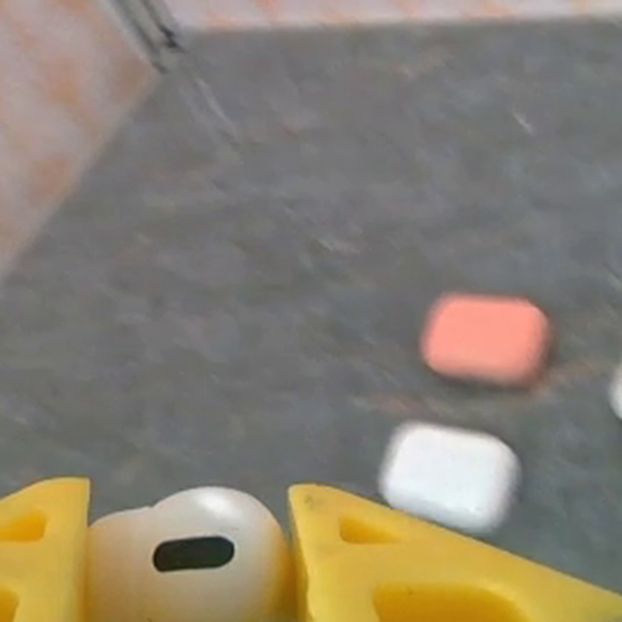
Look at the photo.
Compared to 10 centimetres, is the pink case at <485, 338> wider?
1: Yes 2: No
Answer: 2
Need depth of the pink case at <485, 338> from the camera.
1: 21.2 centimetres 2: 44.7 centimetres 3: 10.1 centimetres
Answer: 2
